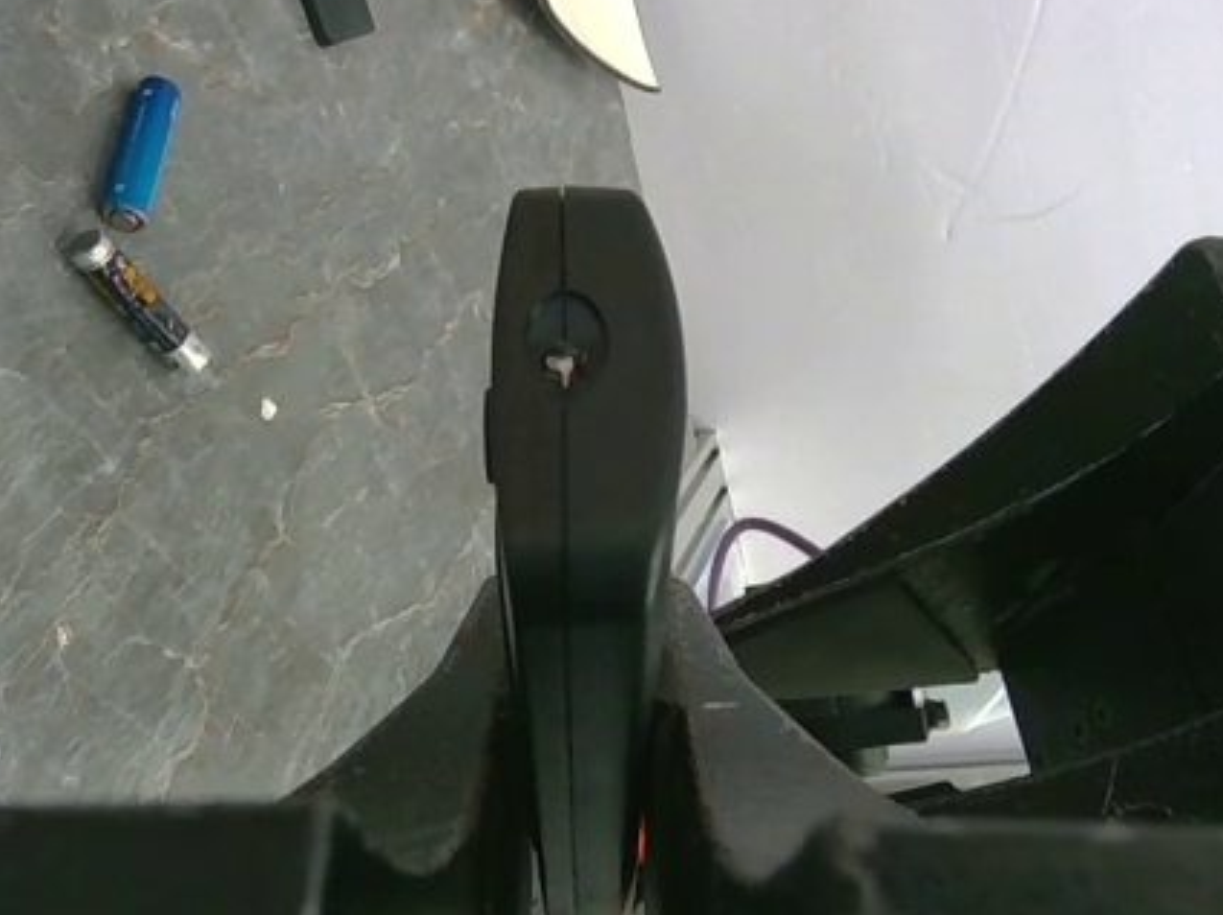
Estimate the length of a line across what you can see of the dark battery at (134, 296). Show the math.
Real span ~ 4.3 cm
Endpoints: (78, 237), (203, 369)
Span in pixels = sqrt((203 - 78)**2 + (369 - 237)**2) = 182 px
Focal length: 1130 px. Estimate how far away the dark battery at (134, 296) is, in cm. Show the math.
Distance = focal length * real span / span in pixels = 1130 * 4.3 / 182 = 26.7 cm
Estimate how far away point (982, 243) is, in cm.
73.8
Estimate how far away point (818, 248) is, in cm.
76.3
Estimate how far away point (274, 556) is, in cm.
31.3
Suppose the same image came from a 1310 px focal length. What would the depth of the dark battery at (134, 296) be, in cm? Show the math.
Distance = focal length * real span / span in pixels = 1310 * 4.3 / 182 = 31.0 cm
